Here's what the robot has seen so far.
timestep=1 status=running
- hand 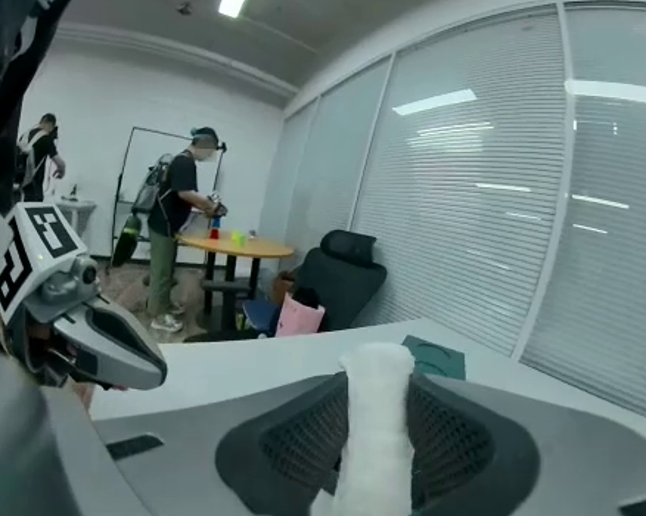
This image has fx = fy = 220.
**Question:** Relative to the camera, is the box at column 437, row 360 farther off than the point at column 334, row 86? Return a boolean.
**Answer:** False

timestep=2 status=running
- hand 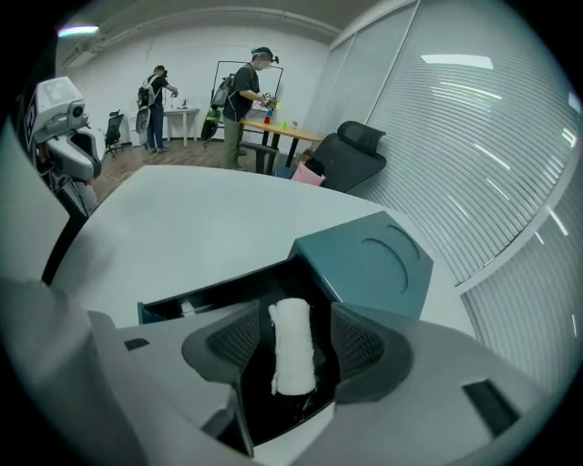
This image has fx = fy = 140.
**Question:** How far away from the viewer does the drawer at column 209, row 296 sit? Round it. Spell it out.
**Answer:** Twelve centimetres

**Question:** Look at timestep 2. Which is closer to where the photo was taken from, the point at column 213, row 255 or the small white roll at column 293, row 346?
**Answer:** The small white roll at column 293, row 346

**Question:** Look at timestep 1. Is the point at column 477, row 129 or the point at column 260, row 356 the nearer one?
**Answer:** The point at column 260, row 356

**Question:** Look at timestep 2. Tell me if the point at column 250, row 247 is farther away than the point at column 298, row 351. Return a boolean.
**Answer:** True

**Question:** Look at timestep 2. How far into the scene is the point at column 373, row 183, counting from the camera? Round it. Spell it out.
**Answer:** Seventy-seven centimetres

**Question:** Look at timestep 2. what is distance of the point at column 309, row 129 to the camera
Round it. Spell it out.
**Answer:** Two hundred five centimetres

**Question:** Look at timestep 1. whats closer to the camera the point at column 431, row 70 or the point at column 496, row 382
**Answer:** The point at column 496, row 382

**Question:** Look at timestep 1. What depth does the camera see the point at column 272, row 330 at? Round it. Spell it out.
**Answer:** One hundred twenty-seven centimetres

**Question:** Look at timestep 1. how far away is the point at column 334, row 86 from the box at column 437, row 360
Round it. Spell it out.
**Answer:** Two hundred fifty centimetres

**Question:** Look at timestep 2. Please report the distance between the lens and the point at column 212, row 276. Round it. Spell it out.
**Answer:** Sixteen centimetres

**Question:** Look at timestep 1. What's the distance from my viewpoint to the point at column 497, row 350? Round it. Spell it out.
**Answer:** Sixty-one centimetres

